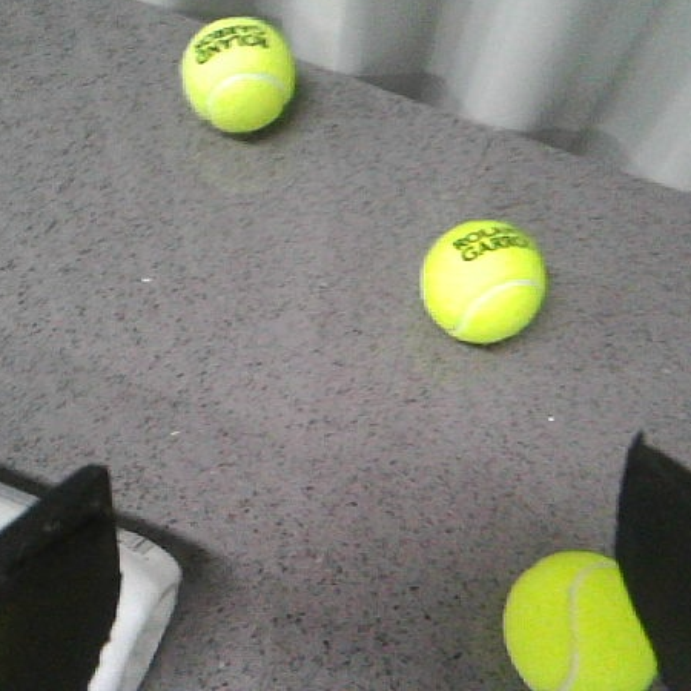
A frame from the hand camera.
Query: Tell me how wide the tennis ball at (237, 65) is. Measure in centimetres. Roughly is fine.
Result: It's about 7 cm across.
